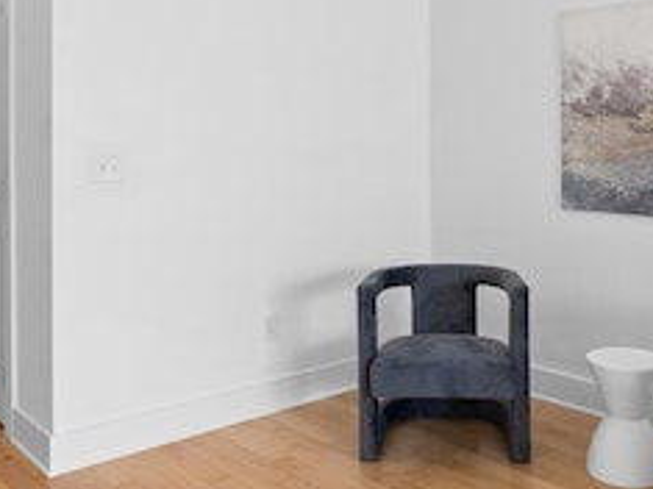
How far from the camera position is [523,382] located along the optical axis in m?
3.24

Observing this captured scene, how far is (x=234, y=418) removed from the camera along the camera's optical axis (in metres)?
3.86

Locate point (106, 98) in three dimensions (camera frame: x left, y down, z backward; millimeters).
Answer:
(854, -587, -3347)

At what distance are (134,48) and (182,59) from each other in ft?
0.72

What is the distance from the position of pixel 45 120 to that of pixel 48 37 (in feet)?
1.04

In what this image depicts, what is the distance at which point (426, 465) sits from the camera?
3.36m

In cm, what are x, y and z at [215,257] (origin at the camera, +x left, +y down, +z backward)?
(47, 4, -376)

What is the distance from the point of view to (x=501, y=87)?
4027 mm

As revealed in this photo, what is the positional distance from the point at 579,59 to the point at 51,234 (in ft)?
7.60

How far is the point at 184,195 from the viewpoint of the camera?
11.9 feet

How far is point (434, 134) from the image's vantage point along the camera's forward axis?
444cm

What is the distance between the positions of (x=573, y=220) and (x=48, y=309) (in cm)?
224

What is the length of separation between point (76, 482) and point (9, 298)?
857 mm

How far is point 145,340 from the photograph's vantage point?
358 centimetres

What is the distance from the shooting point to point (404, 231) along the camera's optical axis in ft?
14.6

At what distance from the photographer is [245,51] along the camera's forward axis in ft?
12.2

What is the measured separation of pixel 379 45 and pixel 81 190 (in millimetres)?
1692

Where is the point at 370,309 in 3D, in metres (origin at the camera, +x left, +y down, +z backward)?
(-0.19, 0.25, -3.39)
